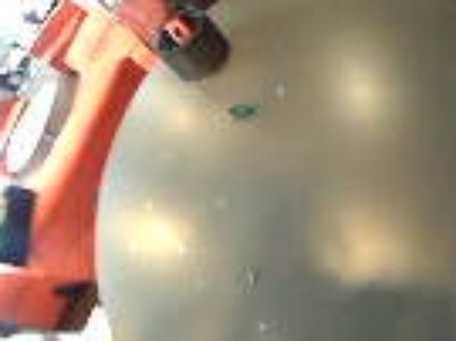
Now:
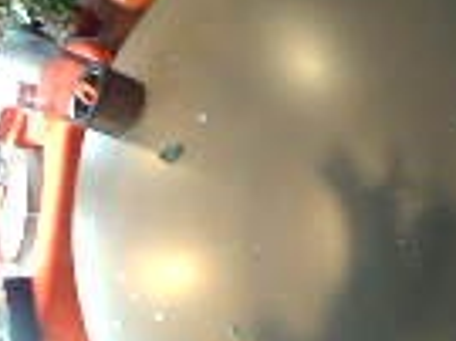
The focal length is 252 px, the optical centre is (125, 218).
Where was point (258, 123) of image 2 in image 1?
[328, 114]
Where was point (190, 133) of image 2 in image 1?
[264, 100]
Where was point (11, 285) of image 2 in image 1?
[16, 193]
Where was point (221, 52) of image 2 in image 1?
[313, 45]
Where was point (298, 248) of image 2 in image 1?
[331, 223]
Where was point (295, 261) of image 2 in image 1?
[324, 233]
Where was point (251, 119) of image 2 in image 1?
[323, 109]
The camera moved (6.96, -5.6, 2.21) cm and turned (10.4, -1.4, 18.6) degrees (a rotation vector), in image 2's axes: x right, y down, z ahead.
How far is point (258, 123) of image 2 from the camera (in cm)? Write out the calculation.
In image 1: (328, 114)
Lens distortion: too large to triangulate
Depth ~ 25.3 cm
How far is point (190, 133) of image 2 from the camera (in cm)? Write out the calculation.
In image 1: (264, 100)
Lens distortion: too large to triangulate
Depth ~ 33.1 cm
